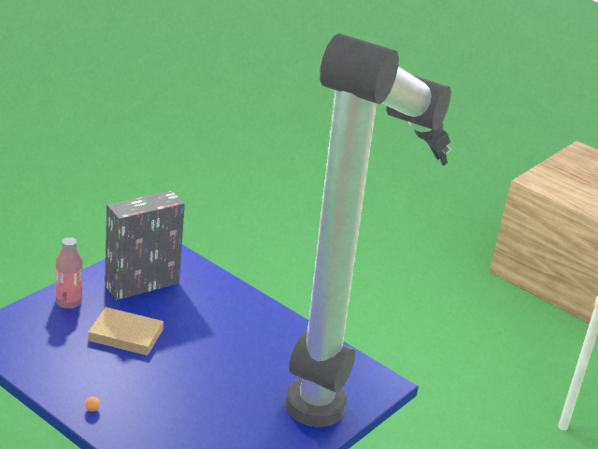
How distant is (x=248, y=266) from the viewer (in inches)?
150.40

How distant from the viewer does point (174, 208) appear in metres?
2.41

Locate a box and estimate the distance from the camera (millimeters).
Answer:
[143,244], 2414 millimeters

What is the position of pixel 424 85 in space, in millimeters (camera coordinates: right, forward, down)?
(235, 2119, -259)

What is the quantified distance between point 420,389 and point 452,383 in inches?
4.24

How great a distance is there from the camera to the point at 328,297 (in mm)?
2036

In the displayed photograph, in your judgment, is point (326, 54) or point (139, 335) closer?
point (326, 54)

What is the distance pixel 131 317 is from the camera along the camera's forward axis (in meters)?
2.37

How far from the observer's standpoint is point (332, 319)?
2063 mm

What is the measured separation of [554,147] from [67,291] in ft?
9.68

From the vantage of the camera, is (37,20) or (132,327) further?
(37,20)

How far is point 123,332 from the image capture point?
232.4 cm

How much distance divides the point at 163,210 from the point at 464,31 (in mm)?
3763

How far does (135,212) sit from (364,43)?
77.7 centimetres

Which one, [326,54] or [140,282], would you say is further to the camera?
[140,282]

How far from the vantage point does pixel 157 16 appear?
5.57m

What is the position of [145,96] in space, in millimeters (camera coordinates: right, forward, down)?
(-651, 4808, -540)

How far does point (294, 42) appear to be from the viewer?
215.76 inches
